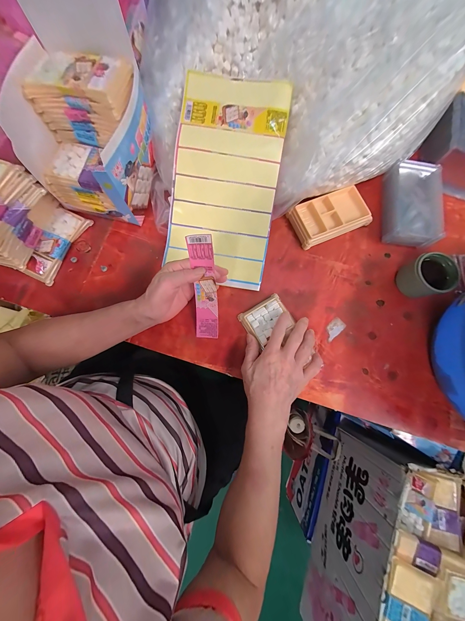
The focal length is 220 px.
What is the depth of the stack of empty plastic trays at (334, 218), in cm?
41.3
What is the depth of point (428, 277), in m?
0.343
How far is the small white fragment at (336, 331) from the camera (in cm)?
38.5
